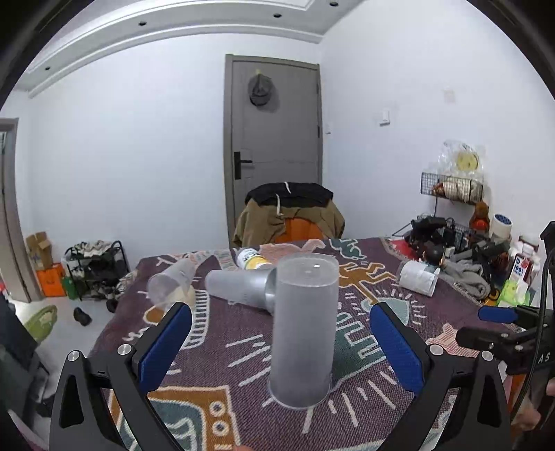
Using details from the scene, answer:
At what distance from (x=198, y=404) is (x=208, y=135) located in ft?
5.814

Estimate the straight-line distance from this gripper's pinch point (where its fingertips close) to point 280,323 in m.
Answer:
0.062

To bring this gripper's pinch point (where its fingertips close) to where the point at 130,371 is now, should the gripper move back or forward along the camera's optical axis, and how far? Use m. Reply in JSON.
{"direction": "back", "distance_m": 0.078}

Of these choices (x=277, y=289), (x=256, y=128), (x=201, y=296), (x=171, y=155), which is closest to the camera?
(x=277, y=289)

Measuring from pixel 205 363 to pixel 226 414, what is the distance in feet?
0.317

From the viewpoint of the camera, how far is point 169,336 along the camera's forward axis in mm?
80

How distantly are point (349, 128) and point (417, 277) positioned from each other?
1370 millimetres

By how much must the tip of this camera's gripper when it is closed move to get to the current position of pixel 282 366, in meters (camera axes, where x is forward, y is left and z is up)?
(0.063, -0.003, -0.095)

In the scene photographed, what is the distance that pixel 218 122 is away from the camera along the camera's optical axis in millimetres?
1514

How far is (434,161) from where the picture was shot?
0.774 meters

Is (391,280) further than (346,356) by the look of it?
Yes

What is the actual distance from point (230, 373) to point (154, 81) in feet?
6.754

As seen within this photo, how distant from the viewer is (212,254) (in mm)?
573

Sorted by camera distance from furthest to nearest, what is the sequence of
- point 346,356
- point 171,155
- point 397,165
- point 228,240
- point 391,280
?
point 228,240, point 171,155, point 397,165, point 391,280, point 346,356

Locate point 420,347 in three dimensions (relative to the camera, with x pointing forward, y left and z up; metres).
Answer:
(0.065, -0.058, -0.043)

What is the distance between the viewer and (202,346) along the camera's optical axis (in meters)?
0.302

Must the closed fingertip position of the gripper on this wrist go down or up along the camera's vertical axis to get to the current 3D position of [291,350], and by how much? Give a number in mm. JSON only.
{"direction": "down", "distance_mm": 67}

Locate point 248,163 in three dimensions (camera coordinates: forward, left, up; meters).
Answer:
(1.703, 0.263, 0.652)

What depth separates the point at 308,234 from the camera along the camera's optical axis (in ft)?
4.034

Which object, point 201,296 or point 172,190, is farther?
point 172,190

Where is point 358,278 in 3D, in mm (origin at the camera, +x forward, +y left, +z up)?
(505, -199, -95)

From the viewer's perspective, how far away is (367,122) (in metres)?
1.183

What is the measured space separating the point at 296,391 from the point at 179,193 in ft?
5.725

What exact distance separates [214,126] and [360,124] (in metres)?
1.135

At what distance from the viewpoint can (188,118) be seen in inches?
56.16

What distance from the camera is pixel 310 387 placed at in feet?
0.643

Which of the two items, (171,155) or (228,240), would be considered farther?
(228,240)
